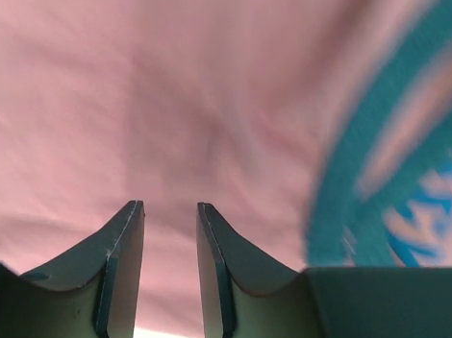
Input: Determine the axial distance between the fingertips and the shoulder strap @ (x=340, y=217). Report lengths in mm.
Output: Roughly 11 millimetres
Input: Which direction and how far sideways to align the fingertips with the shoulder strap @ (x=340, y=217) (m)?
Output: 0.079 metres right
